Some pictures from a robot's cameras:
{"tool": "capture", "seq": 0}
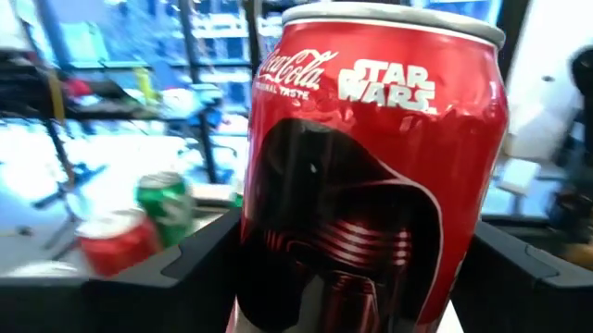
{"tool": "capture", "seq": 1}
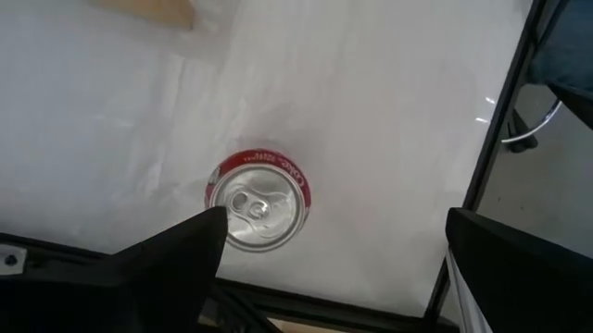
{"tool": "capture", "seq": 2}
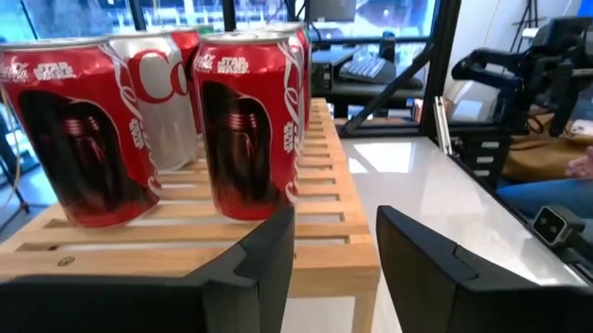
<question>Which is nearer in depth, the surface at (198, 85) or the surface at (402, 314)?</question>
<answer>the surface at (402, 314)</answer>
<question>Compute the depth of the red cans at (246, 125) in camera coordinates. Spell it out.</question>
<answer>one hundred seventy-five millimetres</answer>
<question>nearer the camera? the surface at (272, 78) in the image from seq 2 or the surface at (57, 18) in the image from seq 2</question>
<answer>the surface at (272, 78) in the image from seq 2</answer>
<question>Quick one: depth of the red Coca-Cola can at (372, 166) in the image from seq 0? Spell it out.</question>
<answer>sixty-two millimetres</answer>
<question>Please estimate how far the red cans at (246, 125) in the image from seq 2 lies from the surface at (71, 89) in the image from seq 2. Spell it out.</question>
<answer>ninety-eight millimetres</answer>
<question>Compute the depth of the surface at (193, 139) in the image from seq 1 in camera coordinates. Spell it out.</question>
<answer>two hundred seventy-two millimetres</answer>
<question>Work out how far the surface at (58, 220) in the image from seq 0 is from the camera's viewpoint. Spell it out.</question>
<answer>two thousand two hundred sixty-nine millimetres</answer>
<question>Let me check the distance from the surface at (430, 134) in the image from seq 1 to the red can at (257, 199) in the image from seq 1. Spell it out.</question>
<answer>two hundred ten millimetres</answer>
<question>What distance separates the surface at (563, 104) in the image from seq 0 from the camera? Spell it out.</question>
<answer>two thousand five hundred ten millimetres</answer>
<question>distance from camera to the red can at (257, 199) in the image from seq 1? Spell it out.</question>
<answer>one hundred fifty-eight millimetres</answer>
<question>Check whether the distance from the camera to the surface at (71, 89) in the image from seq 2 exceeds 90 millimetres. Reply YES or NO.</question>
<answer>YES</answer>
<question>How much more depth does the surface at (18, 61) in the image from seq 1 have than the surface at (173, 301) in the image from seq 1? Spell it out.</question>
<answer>one hundred seventy-five millimetres</answer>
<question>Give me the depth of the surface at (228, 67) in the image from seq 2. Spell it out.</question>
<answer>one hundred sixty-one millimetres</answer>
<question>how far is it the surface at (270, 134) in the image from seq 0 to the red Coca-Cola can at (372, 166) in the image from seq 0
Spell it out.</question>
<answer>twenty-five millimetres</answer>
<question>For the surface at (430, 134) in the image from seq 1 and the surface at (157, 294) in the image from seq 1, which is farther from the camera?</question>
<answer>the surface at (430, 134) in the image from seq 1</answer>
